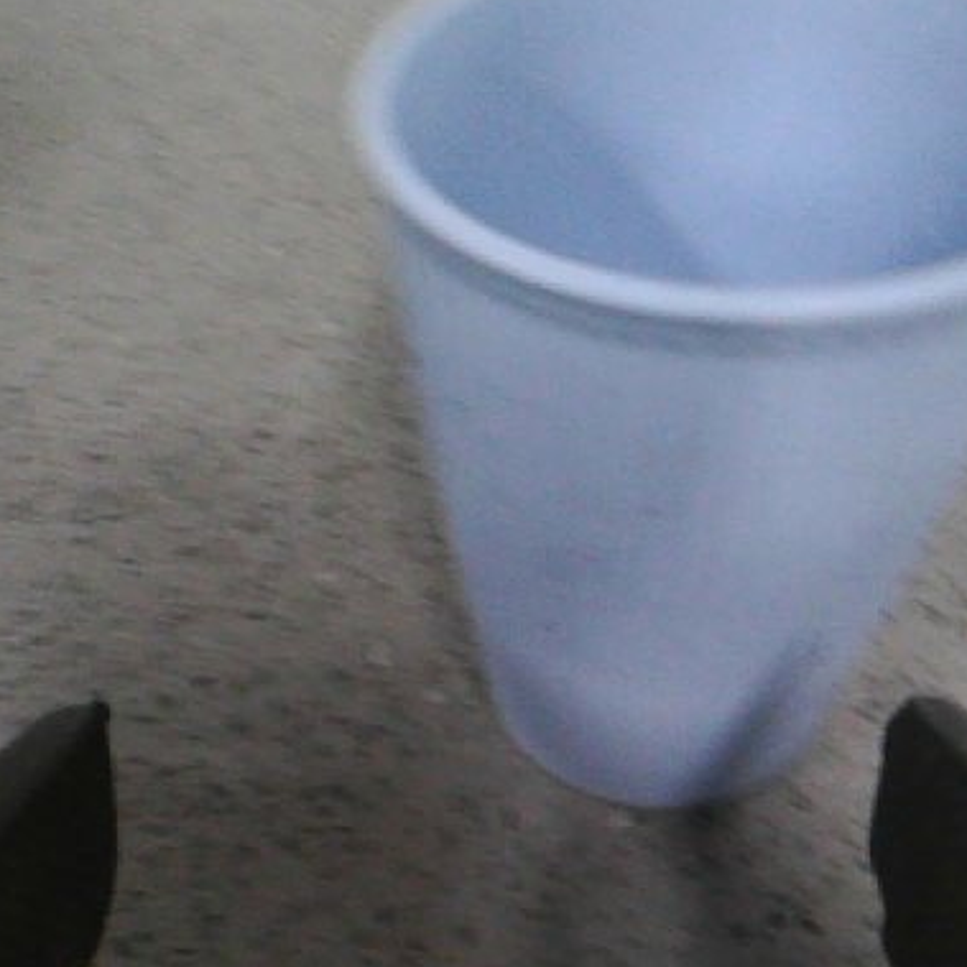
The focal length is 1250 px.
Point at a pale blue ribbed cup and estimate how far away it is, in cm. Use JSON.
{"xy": [751, 205], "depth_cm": 18.3}
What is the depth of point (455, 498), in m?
0.161
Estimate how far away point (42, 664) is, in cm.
21.3
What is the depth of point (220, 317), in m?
0.283
